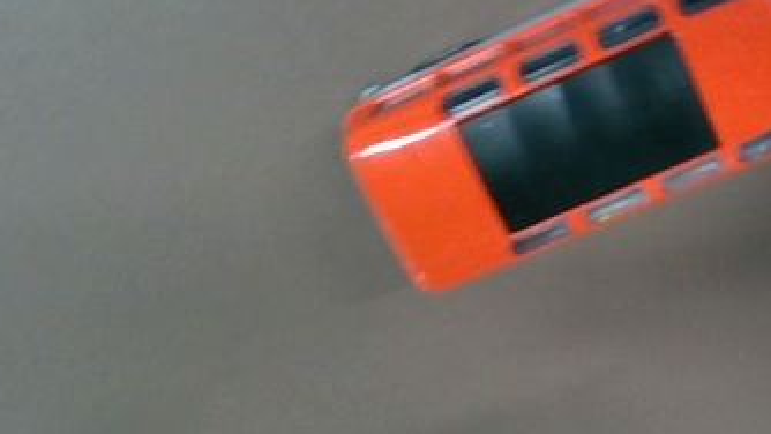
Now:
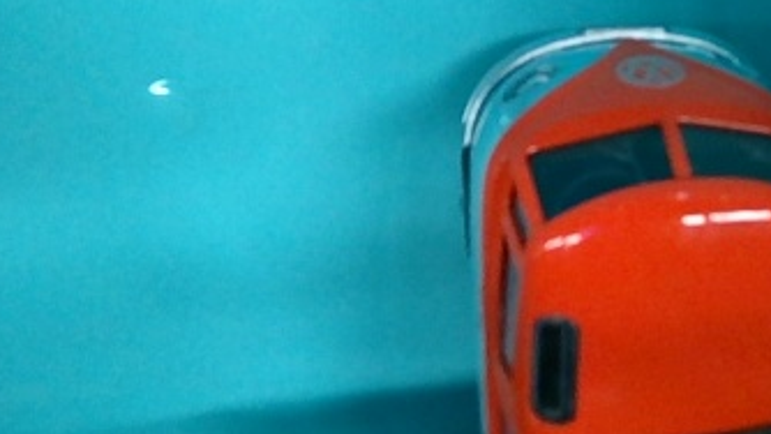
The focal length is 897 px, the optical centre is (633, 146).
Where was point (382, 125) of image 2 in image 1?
out of view
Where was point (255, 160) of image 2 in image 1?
out of view
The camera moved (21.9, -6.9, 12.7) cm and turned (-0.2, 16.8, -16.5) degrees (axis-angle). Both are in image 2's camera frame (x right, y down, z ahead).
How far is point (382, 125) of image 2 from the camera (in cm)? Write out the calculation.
Same point in image 1: out of view, so can't triangulate
Estimated depth ≈ 14.9 cm
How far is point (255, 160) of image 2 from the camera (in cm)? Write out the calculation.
Same point in image 1: out of view, so can't triangulate
Estimated depth ≈ 14.6 cm
